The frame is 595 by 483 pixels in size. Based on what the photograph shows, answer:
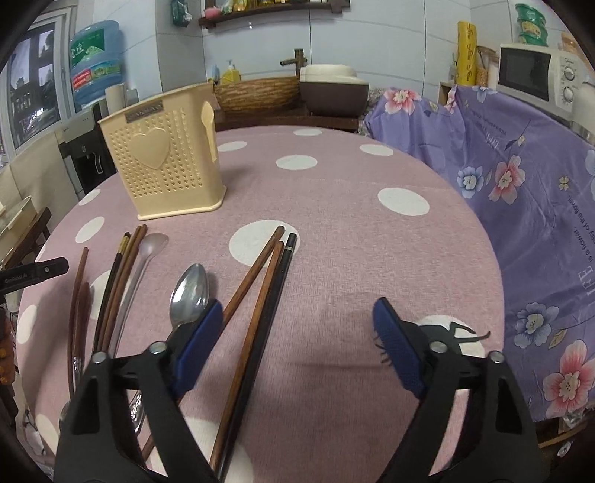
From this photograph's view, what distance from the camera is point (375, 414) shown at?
0.10 metres

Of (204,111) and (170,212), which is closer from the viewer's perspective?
(204,111)

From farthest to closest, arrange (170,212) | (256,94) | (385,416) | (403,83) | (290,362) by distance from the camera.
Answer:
(403,83) > (256,94) > (170,212) > (290,362) > (385,416)

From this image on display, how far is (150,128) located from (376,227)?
273 mm

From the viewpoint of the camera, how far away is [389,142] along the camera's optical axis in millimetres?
645

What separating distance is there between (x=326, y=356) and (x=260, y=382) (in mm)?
47

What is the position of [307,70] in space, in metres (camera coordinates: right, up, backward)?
(0.031, 0.544, -0.588)

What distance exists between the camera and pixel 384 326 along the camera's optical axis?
96mm

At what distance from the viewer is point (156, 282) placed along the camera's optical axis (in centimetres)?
18.7

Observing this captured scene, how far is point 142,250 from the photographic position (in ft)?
0.71

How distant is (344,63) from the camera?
877 millimetres

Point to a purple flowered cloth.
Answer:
[521,186]

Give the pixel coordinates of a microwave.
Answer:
(536, 74)

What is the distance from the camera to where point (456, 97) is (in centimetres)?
68.0

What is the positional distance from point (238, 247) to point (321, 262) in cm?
8.2

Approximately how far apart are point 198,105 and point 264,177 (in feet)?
0.53

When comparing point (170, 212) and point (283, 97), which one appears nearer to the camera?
point (170, 212)

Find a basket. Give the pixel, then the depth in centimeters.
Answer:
(257, 95), 69.3 centimeters

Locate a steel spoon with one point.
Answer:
(188, 294)

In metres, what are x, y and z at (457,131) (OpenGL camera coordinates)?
(0.588, 0.400, -0.623)

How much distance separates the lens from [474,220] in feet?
0.78
